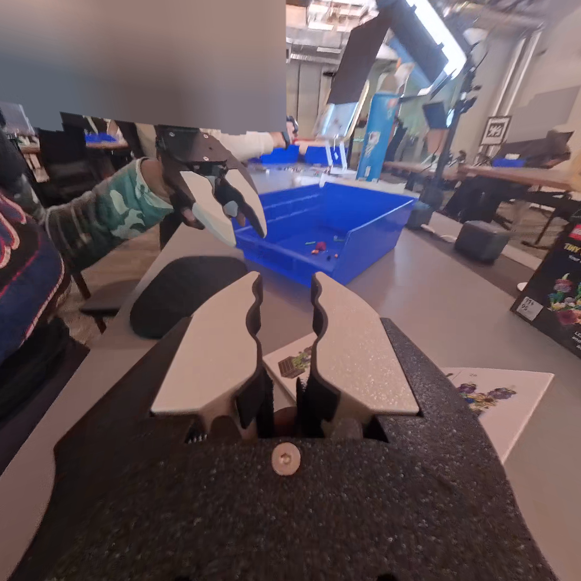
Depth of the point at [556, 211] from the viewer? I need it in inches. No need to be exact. 56 in
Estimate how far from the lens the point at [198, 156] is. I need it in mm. 266 mm
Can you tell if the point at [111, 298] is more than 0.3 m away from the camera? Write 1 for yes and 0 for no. 1
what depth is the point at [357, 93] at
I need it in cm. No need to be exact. 105 cm
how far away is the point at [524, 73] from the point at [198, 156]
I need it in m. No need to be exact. 6.58 m
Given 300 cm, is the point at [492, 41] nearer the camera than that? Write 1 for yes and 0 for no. 0
